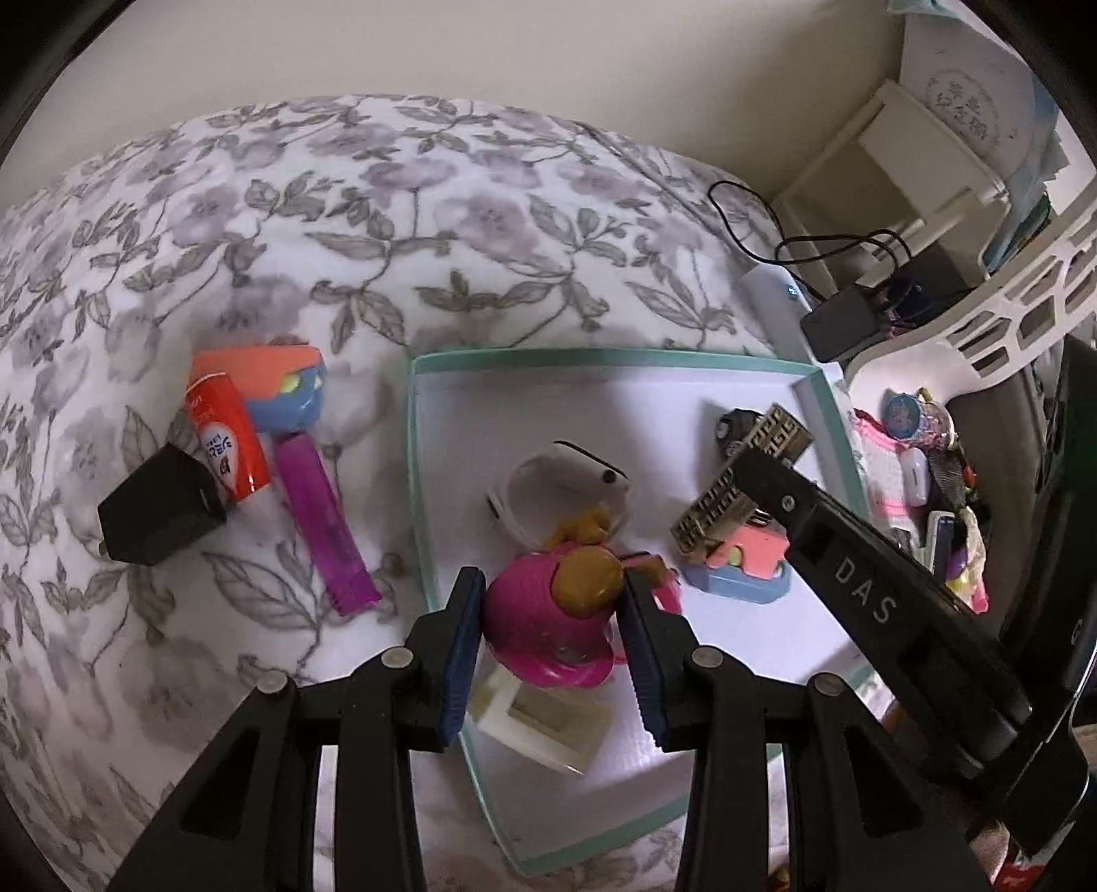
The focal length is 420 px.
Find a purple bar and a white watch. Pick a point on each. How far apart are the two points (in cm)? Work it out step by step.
Purple bar: pixel (306, 484), depth ≈ 15.7 cm
White watch: pixel (561, 481), depth ≈ 17.7 cm
Difference across the image ≈ 10.8 cm
Depth difference = 17.7 - 15.7 = 2.0 cm
Distance = sqrt(difference across the image^2 + depth difference^2) = sqrt(10.8^2 + 2.0^2) = 11.0 cm
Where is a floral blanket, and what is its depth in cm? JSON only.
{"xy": [378, 230], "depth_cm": 21.1}
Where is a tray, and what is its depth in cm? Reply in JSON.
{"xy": [645, 410], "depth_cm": 22.8}
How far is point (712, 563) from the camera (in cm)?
18.9
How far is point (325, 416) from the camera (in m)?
0.17
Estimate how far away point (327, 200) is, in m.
0.21
